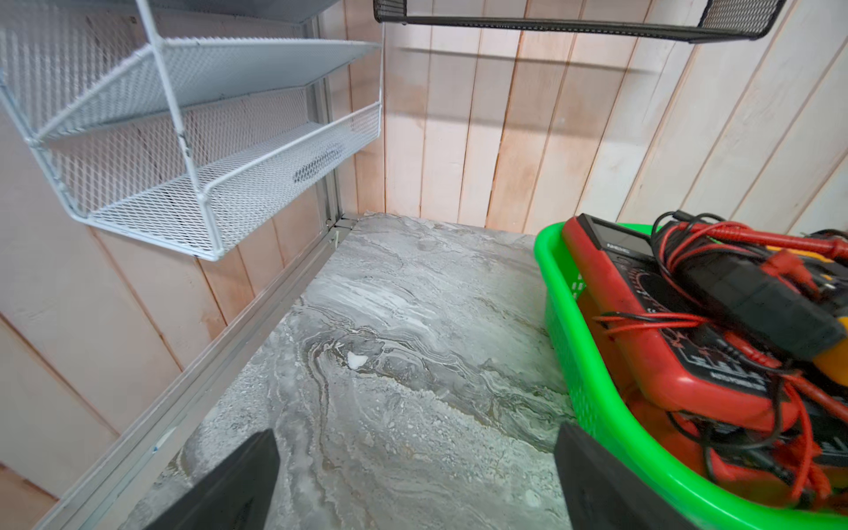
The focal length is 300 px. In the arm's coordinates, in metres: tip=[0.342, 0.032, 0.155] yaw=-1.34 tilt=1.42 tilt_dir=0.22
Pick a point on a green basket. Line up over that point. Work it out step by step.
Green basket: pixel (713, 509)
Where the gripper would land: below the image
Gap right in the image: about 0.129 m
Gap up in the image: about -0.001 m
Image right, in the arm's axes = (cos(yaw), sin(yaw)) = (cos(-1.34), sin(-1.34)) = (0.229, -0.973)
Image up, in the arm's axes = (-sin(yaw), cos(yaw)) = (0.973, 0.229)
Move = gap right * image right + gap up * image up = 0.129 * (0.229, -0.973) + (-0.001) * (0.973, 0.229) = (0.029, -0.126) m
New position = tip + move = (0.342, 0.032) + (0.029, -0.126) = (0.371, -0.094) m
Distance to move = sqrt(0.029^2 + (-0.126)^2) = 0.129 m
Lined up before moving (within 0.02 m)? 0.129 >= 0.02, so no
